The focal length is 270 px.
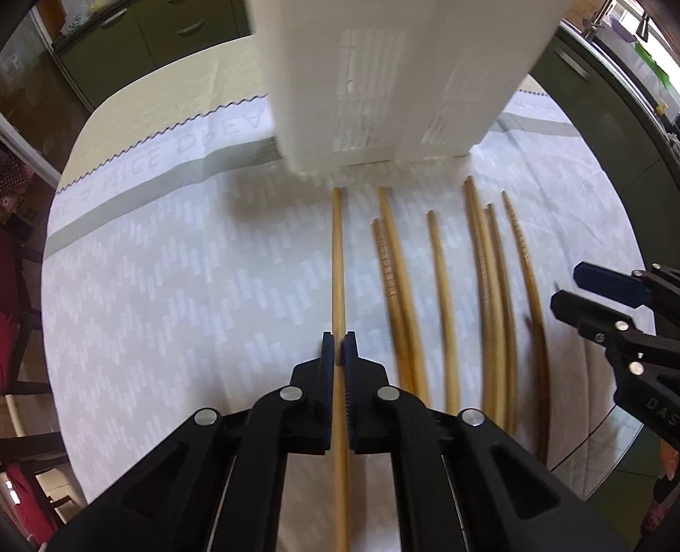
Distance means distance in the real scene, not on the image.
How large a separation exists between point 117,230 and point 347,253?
0.164m

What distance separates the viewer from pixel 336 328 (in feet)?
0.439

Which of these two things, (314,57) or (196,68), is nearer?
(314,57)

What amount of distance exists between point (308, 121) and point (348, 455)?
0.167 meters

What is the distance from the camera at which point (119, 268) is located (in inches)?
5.37

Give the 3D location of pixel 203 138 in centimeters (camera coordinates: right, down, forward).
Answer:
(-10.1, -10.3, 16.5)

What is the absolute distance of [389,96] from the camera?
0.344ft

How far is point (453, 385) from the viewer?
12.9cm

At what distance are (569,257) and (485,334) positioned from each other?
0.108 metres

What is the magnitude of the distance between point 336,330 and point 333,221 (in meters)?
0.060

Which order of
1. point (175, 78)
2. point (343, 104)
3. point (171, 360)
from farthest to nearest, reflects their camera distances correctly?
1. point (175, 78)
2. point (171, 360)
3. point (343, 104)

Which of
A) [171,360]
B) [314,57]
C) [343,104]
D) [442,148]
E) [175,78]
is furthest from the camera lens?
[175,78]

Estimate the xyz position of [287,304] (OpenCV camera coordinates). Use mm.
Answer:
(-27, 14, 137)

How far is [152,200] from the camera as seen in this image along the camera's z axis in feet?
0.492

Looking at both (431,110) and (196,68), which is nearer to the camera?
(431,110)

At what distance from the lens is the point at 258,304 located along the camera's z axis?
0.447 ft

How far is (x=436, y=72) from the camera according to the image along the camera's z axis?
3.56 inches

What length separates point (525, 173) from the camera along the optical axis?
6.70 inches

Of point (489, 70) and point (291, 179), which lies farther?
point (291, 179)

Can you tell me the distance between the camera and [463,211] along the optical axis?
15.6cm

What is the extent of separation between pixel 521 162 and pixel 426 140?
10.4cm

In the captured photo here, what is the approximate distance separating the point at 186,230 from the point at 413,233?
136 millimetres

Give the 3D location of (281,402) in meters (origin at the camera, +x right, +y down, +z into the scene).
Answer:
(-0.017, 0.037, 0.072)
